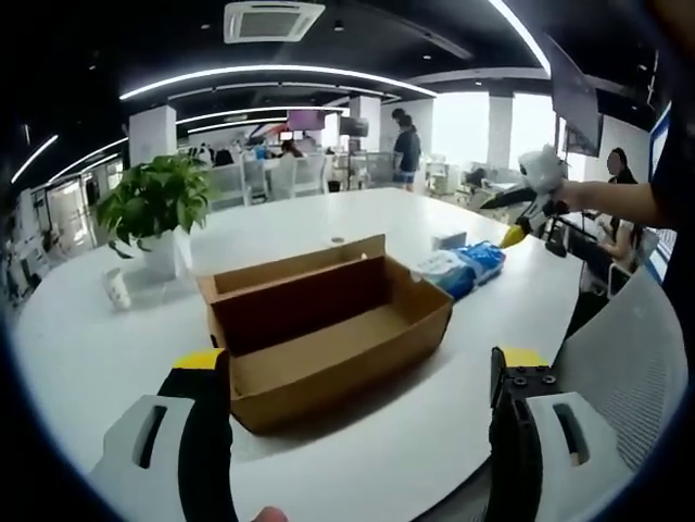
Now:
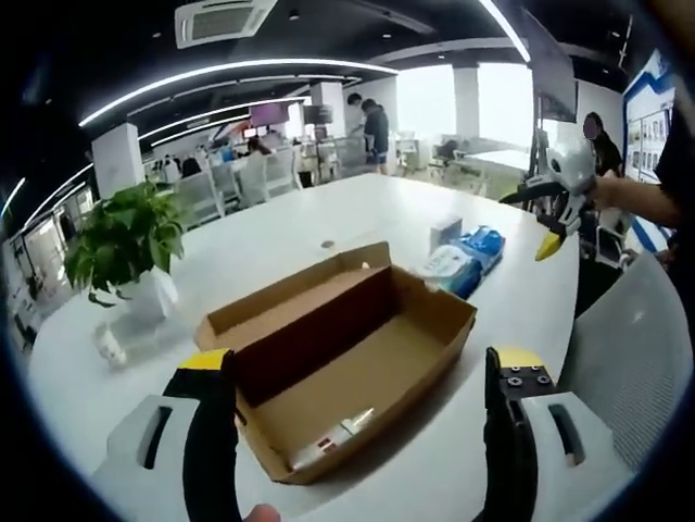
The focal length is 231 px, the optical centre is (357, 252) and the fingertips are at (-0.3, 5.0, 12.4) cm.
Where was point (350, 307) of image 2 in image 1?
[339, 284]
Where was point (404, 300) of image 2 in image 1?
[393, 291]
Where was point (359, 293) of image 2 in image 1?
[350, 274]
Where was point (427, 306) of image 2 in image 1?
[410, 296]
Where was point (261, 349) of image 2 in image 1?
[251, 301]
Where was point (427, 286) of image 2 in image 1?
[412, 276]
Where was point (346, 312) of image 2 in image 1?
[336, 288]
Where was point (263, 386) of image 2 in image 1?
[248, 339]
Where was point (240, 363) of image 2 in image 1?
[227, 310]
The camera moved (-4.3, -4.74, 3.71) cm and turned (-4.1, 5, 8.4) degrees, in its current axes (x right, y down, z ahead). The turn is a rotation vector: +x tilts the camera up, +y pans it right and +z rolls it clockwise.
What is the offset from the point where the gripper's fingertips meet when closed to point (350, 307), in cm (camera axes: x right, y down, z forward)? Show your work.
Same point in image 1: (339, 284)
Lens distortion: small
Without the rotation = (339, 284) rotated by (4.1, -5, -8.4) degrees = (323, 271)
Parallax in y = 271 - 307 = -36 px
Pixels from centre = 271 - 252 = 19 px
Depth = (focal length * move down - pixels from centre * move ahead) / parallax = (231 * (-4.74) - 19 * 3.71) / (-36) = (-1094.94 - 70.49) / (-36) = -1165.43 / (-36) = 32.4 cm
Right of the camera ~ -1.1 cm
Down from the camera ~ 7.8 cm
From the fingertips = (right, down, depth) - fingertips = (-1.1, 7.8, 32.4) - (-0.3, 5.0, 12.4) = (-0.8, 2.8, 20.0) cm
Between the fingers? no
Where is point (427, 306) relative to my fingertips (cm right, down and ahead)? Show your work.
Same point in image 1: (410, 296)
Lens distortion: small
Without the rotation = (410, 296) rotated by (4.1, -5, -8.4) degrees = (393, 272)
Parallax in x = 393 - 427 = -34 px
Pixels from centre = 393 - 357 = 36 px
Depth = (focal length * move right - pixels from centre * move ahead) / parallax = (231 * (-4.3) - 36 * 3.71) / (-34) = (-993.3 - 133.56) / (-34) = -1126.86 / (-34) = 33.1 cm
Right of the camera ~ 10.5 cm
Down from the camera ~ 8.2 cm
From the fingertips = (right, down, depth) - fingertips = (10.5, 8.2, 33.1) - (-0.3, 5.0, 12.4) = (10.8, 3.2, 20.7) cm
Between the fingers? no
